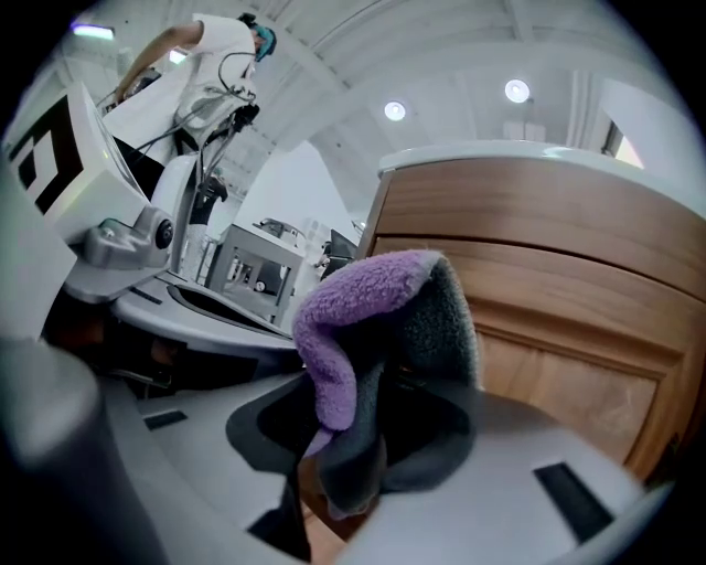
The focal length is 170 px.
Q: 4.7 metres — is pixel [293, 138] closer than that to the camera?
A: yes
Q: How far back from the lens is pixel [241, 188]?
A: approx. 3.26 metres
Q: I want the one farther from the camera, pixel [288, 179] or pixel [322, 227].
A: pixel [322, 227]
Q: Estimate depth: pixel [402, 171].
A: approx. 0.13 metres
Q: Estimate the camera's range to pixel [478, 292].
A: approx. 0.08 metres
